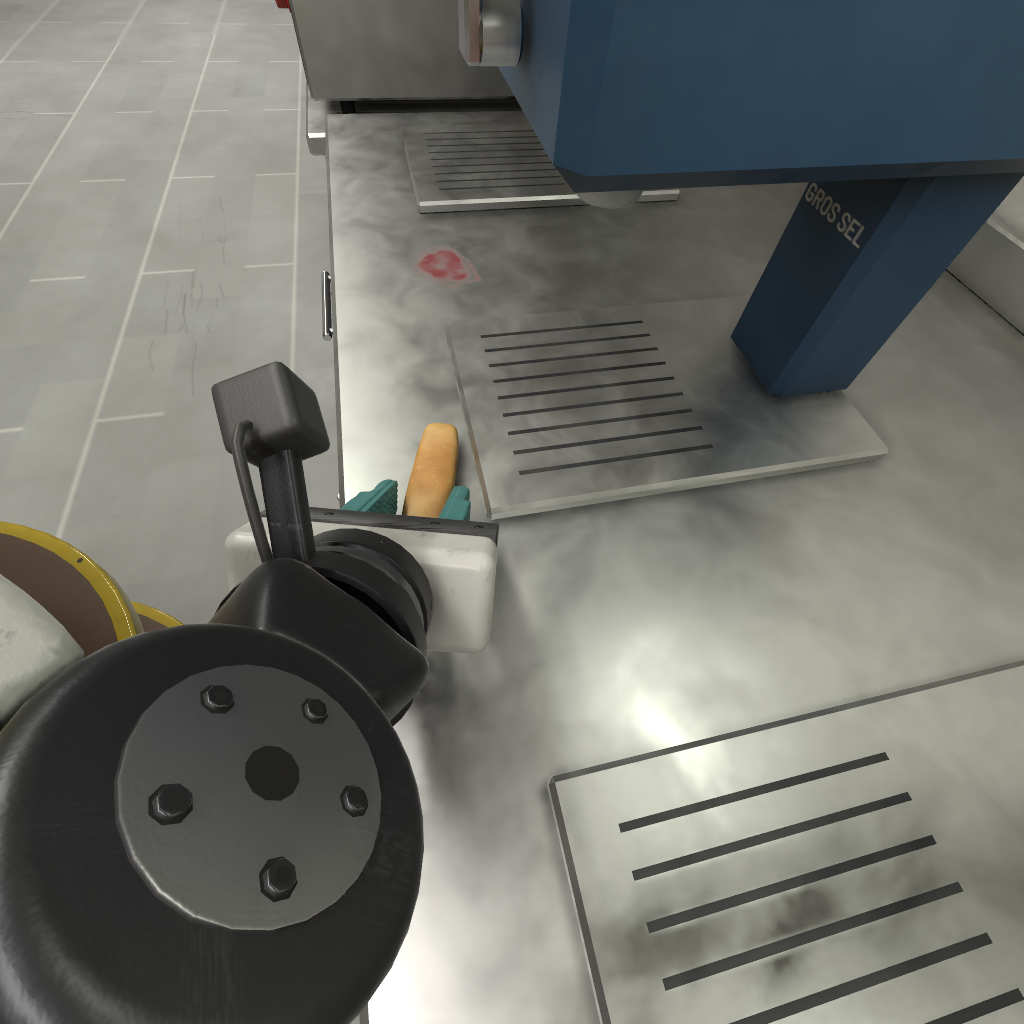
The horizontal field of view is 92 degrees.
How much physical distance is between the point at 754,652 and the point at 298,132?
345.6 centimetres

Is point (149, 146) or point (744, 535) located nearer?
point (744, 535)

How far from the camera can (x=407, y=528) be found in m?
0.224

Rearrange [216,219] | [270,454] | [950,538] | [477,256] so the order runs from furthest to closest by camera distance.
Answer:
[216,219] > [477,256] > [950,538] > [270,454]

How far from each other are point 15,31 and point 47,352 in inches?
139.02

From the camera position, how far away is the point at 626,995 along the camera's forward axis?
0.711ft

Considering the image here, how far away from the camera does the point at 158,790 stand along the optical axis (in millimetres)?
70

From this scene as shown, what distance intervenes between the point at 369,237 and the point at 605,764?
576 millimetres

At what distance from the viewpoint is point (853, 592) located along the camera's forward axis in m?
0.347

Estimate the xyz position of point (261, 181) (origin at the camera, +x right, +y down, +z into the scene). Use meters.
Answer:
(-1.205, -1.589, 2.366)

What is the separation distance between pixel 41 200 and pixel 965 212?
322.7 centimetres

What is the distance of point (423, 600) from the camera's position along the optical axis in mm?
187

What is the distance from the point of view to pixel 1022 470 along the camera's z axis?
42.0cm

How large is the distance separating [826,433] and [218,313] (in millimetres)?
2062

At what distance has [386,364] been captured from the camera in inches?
17.60

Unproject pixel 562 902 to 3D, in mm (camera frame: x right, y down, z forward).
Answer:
(25, 194, 244)

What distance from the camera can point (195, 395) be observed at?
1.593 m

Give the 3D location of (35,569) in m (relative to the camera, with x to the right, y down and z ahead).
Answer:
(-0.522, 0.063, 0.539)

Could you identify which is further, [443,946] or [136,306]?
[136,306]

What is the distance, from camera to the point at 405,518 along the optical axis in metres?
0.237

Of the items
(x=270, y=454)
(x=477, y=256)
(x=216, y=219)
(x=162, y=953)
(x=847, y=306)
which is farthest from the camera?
(x=216, y=219)

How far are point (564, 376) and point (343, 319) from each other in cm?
22.5

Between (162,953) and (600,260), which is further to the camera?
(600,260)
